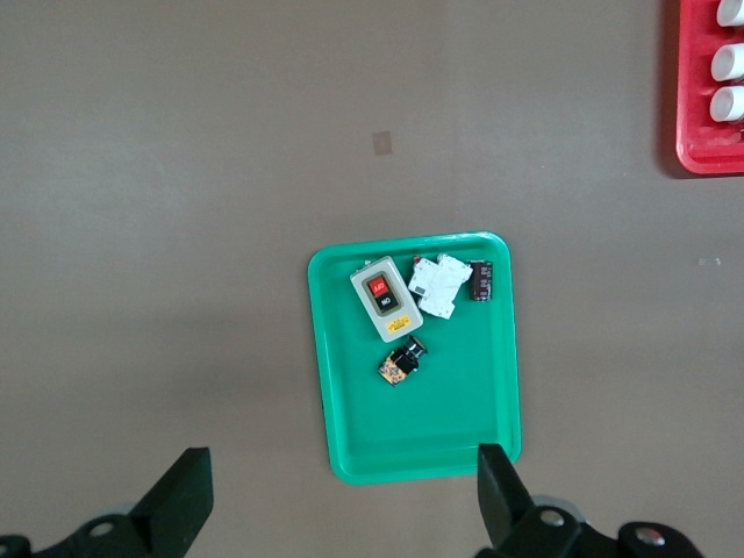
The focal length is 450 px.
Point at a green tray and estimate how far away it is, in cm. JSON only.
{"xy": [420, 429], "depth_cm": 63.7}
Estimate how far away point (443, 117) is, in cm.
58.2
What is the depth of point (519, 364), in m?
0.63
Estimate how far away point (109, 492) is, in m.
0.65
